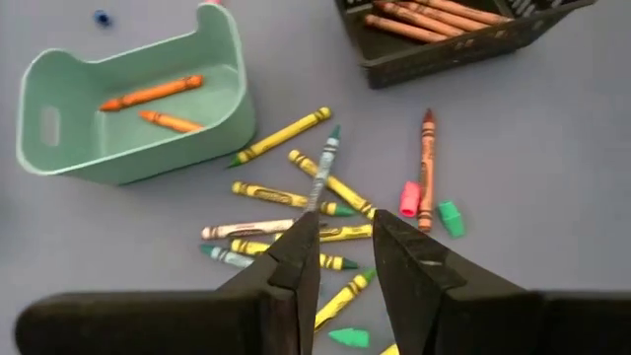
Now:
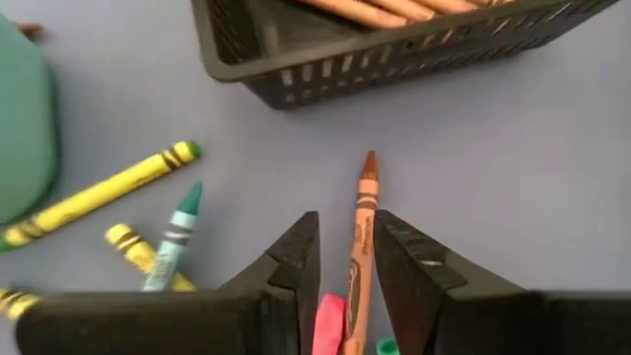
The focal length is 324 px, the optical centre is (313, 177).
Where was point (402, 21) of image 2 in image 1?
[444, 37]
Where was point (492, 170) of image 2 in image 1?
[500, 116]
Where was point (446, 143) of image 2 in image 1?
[472, 103]
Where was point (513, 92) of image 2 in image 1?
[512, 73]
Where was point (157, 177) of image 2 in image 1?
[312, 125]
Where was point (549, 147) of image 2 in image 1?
[535, 102]
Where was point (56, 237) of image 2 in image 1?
[261, 158]
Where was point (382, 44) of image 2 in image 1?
[435, 48]
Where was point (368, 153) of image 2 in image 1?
[427, 109]
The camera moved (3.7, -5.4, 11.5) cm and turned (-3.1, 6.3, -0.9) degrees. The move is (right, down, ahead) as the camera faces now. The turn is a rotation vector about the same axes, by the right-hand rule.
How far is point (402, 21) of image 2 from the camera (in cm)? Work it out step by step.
Same point in image 1: (444, 37)
Lens distortion: small
Corrected for the turn = (444, 37) rotated by (3.1, -6.3, 0.9) degrees = (409, 23)
Disparity in x = 409 - 402 = 7 px, too small to triangulate
Depth by eye ~ 14.7 cm
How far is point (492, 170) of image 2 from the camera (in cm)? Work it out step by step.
Same point in image 1: (500, 116)
Lens distortion: small
Corrected for the turn = (500, 116) rotated by (3.1, -6.3, 0.9) degrees = (458, 104)
Disparity in y = 104 - 170 = -66 px
Pixels from centre = 104 - 177 = -73 px
Depth = (focal length * move down - pixels from centre * move ahead) / disparity = (324 * (-5.4) - (-73) * 11.5) / (-66) = (-1749.6 - (-839.5)) / (-66) = -910.1 / (-66) = 13.8 cm
